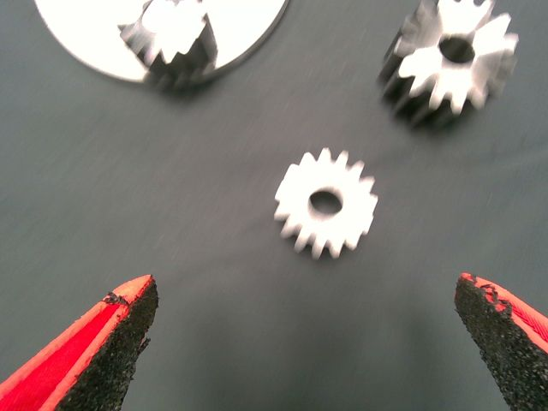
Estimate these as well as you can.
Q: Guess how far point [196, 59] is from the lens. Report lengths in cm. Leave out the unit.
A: 14.6
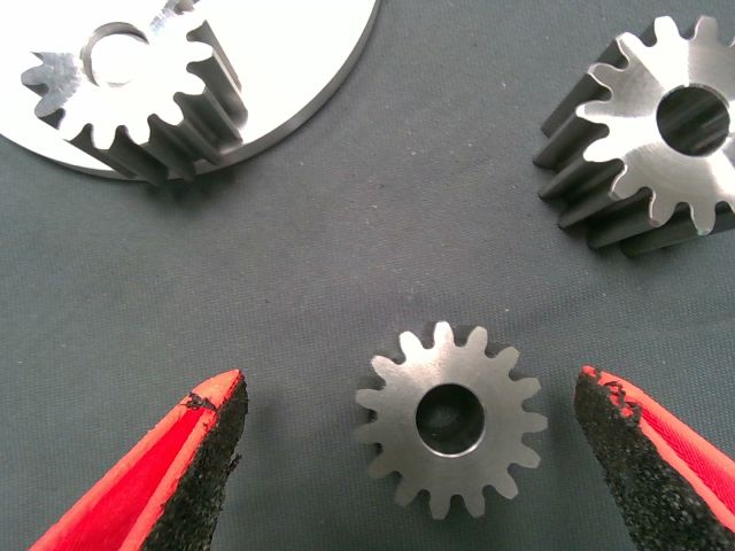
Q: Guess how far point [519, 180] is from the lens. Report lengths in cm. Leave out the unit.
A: 12.3
